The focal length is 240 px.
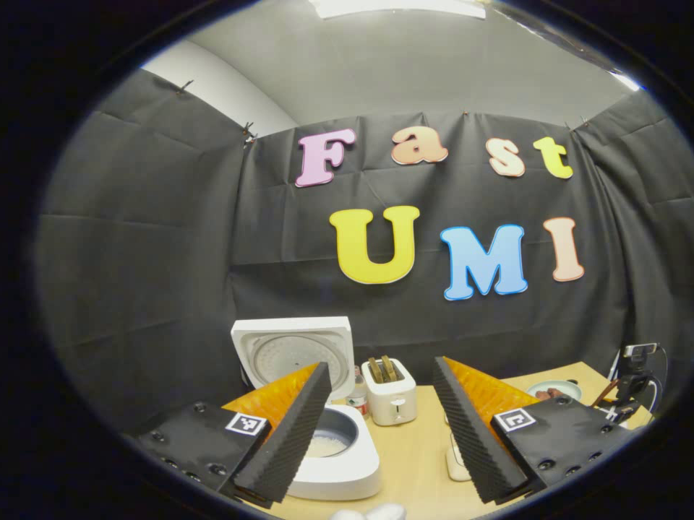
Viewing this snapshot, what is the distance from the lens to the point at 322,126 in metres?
1.074

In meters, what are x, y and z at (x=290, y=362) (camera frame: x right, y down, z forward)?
(-0.134, 0.262, 0.466)

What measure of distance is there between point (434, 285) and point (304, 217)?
635mm

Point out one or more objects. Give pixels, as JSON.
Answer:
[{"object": "rice cooker", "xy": [338, 448]}, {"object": "desk", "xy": [414, 462]}]

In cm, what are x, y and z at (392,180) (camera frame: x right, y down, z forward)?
(18.4, -38.8, 91.6)

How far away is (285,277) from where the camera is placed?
0.977 metres

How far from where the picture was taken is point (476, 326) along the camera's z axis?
77.8cm

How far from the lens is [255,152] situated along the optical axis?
1.131m

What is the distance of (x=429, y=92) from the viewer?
166.6 centimetres

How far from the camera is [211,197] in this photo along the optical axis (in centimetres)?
94.2

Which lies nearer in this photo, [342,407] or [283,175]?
[342,407]

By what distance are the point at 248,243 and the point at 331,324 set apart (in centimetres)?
76.5

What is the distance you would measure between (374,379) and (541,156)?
4.403 feet

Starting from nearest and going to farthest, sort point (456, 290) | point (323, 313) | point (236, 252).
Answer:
point (456, 290), point (323, 313), point (236, 252)

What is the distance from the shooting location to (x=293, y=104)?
219.3 cm

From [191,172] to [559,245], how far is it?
1670 mm

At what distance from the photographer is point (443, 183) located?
85.3 cm

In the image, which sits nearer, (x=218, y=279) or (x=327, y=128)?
(x=218, y=279)
